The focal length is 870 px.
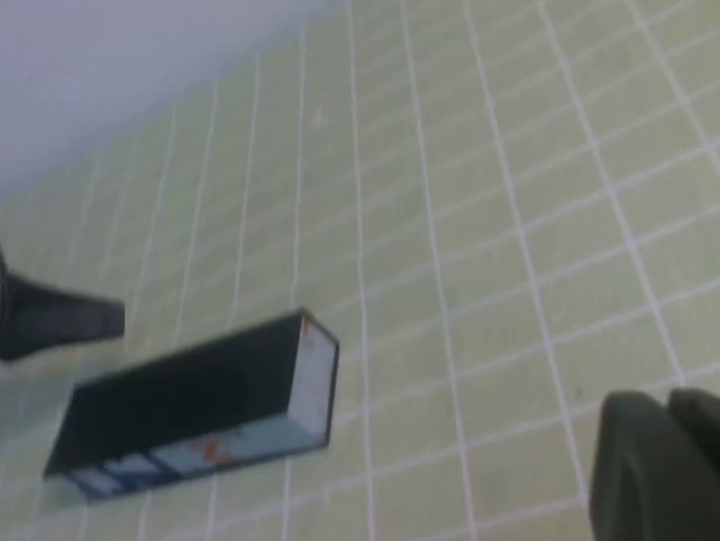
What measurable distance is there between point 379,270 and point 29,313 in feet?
0.652

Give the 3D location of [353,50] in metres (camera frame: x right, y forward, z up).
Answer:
(-0.005, 0.689, 0.172)

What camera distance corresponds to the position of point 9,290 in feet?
1.576

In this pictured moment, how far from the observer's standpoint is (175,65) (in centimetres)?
79.1

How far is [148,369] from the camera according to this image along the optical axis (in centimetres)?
49.0

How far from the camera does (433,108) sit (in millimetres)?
574

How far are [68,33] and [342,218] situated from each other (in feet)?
1.197

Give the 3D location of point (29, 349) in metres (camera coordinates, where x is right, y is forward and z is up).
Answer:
(-0.188, 0.492, -0.045)

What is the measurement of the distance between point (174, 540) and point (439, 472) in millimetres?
154

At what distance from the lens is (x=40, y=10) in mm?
744

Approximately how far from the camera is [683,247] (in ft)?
1.297

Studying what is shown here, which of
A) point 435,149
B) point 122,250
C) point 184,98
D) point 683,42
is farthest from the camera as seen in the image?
point 184,98

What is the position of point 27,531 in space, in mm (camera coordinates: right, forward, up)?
(-201, 521, -159)

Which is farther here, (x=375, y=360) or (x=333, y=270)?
(x=333, y=270)

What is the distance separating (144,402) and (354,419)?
0.397 feet

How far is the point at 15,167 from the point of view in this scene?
0.881m

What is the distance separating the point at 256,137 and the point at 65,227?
0.709ft

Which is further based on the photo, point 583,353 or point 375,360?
point 375,360

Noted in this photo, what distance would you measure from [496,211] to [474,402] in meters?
0.121

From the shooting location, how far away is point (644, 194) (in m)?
0.428

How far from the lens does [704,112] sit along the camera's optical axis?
44.0 centimetres

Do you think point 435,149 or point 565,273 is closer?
point 565,273

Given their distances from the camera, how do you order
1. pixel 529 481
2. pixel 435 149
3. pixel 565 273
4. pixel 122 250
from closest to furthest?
pixel 529 481 < pixel 565 273 < pixel 435 149 < pixel 122 250
